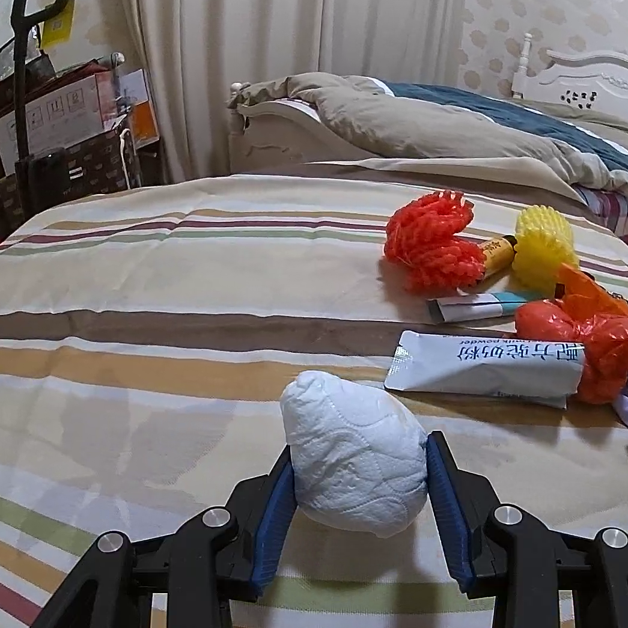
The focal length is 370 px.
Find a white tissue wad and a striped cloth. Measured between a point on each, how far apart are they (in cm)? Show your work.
White tissue wad: pixel (357, 446), depth ≈ 10.0 cm
Striped cloth: pixel (100, 378), depth ≈ 16.0 cm
Gap across the image ≈ 13.8 cm
Depth gap = 16.0 - 10.0 = 6.0 cm
Distance = sqrt(gap across the image^2 + depth gap^2) = sqrt(13.8^2 + 6.0^2) = 15.0 cm
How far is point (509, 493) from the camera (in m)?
0.138
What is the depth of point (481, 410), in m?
0.168
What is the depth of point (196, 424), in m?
0.150
